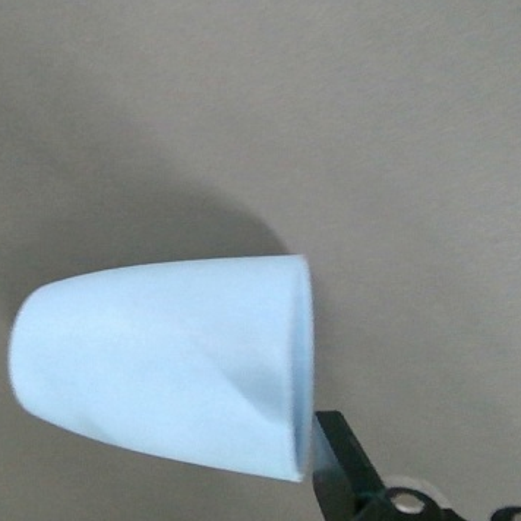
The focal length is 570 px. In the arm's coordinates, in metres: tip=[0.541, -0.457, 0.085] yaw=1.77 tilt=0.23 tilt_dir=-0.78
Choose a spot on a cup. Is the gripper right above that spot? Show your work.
Cup: pixel (164, 368)
Going straight down, the gripper lands at: (162, 419)
Error right in the image ~ 0.000 m
Error up in the image ~ 0.016 m
Image right, in the arm's axes = (cos(yaw), sin(yaw)) = (cos(1.77), sin(1.77)) = (-0.198, 0.980)
Image up, in the arm's axes = (-sin(yaw), cos(yaw)) = (-0.980, -0.198)
Move = error right * image right + error up * image up = 0.000 * (-0.198, 0.980) + 0.016 * (-0.980, -0.198) = (-0.016, -0.003) m
Goal = tip + move = (0.541, -0.457) + (-0.016, -0.003) = (0.525, -0.460) m
Distance to move = sqrt((-0.016)**2 + (-0.003)**2) = 0.016 m
Lined up (within 0.02 m)? 0.016 < 0.02, so yes
